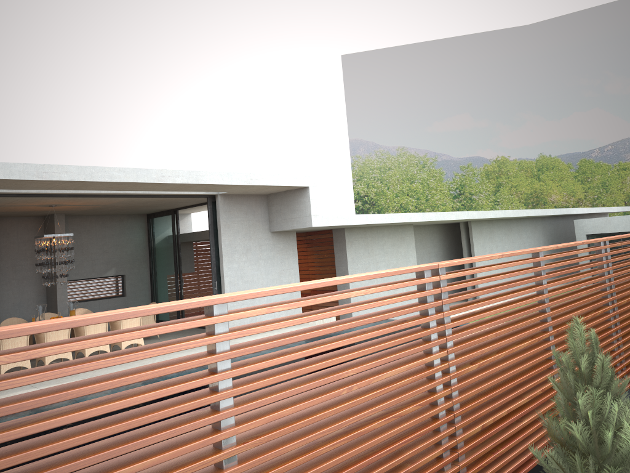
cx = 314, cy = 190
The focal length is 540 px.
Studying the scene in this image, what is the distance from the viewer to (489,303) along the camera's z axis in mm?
4277

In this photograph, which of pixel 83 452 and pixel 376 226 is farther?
pixel 376 226

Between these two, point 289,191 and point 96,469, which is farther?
point 289,191

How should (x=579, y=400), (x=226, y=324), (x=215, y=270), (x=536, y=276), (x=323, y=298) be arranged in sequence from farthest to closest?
(x=215, y=270) > (x=536, y=276) > (x=579, y=400) > (x=323, y=298) > (x=226, y=324)

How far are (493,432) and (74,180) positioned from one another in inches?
283

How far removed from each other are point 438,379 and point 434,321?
15.0 inches

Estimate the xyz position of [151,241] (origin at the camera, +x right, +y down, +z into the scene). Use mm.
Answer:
(-4866, 1510, 16137)

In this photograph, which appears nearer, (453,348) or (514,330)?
(453,348)

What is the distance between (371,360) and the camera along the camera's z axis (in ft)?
10.7

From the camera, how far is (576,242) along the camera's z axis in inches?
230

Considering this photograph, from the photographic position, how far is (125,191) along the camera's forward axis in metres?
10.8

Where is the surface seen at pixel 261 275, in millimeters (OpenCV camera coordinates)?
(-1268, 2018, 12955)

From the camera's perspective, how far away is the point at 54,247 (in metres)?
13.7

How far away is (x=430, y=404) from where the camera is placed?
3711 millimetres

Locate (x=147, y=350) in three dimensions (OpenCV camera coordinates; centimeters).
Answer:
(-69, 66, 225)

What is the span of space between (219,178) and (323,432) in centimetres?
813

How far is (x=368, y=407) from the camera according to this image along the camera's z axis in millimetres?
3208

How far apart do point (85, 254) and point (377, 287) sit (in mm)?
13364

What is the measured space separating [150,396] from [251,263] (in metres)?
10.6

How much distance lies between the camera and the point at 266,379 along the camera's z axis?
2.67m

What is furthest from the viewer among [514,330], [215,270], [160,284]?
[160,284]

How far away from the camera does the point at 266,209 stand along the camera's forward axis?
1331 cm

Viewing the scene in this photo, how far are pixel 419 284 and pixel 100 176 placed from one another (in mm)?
6843
